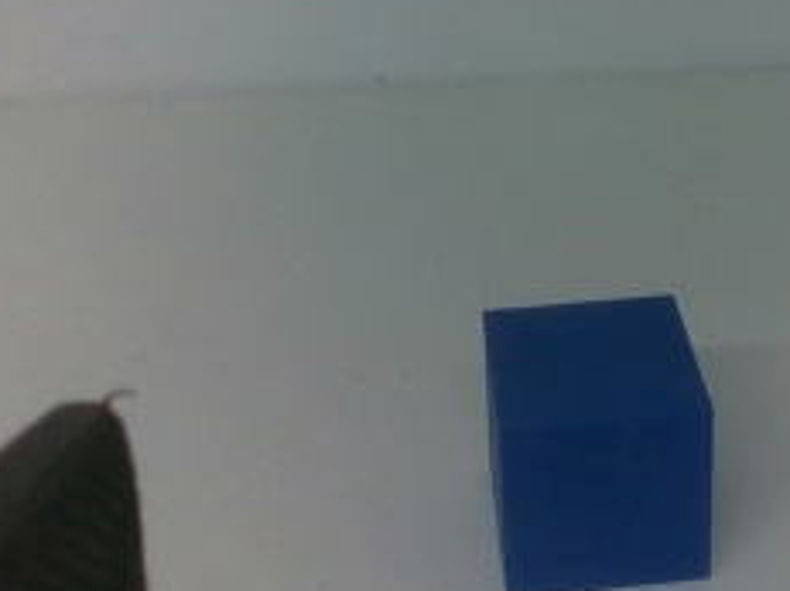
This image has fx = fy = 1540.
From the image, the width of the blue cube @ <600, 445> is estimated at 5.0 centimeters.
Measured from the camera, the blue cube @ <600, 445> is 35.5 centimeters away.
